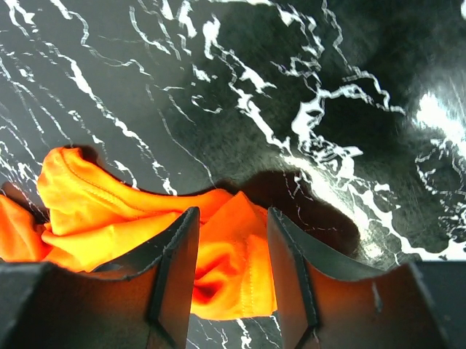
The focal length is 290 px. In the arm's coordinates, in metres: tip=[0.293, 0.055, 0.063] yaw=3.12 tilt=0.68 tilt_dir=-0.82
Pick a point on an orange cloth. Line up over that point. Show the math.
Orange cloth: at (103, 217)
Where the gripper would land: (271, 179)
Error right in the image ≈ -0.167 m
Error up in the image ≈ -0.068 m
Image right, in the arm's axes = (cos(yaw), sin(yaw)) = (cos(3.12), sin(3.12)) = (-1.000, 0.022)
Image up, in the arm's axes = (-sin(yaw), cos(yaw)) = (-0.022, -1.000)
Move = error right × image right + error up × image up = -0.167 × (-1.000, 0.022) + (-0.068) × (-0.022, -1.000) = (0.168, 0.064) m
New position = tip + move = (0.293, 0.055) + (0.168, 0.064) = (0.461, 0.119) m
Length of the move = √(0.168² + 0.064²) = 0.180 m
Already lined up (within 0.02 m)? 0.180 ≥ 0.02, so no
